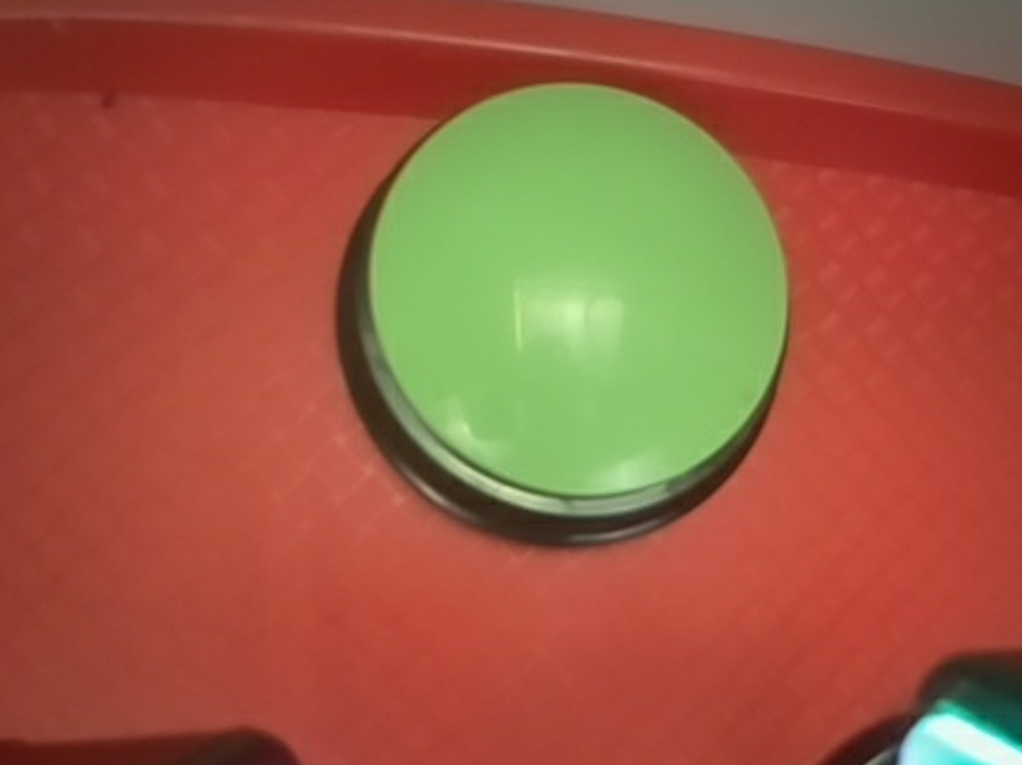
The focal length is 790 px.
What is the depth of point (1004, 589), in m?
0.18
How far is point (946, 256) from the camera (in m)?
0.18
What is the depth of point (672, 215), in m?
0.13
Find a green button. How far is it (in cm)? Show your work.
Position in the image: (575, 318)
Endpoints: (574, 86), (574, 506)
Apparent size = 506 - 86 = 420 px
Physical size: about 7.0 cm
Distance from the camera = focal length * physical size / apparent size = 790 * 7.0 / 420 = 13.2 cm
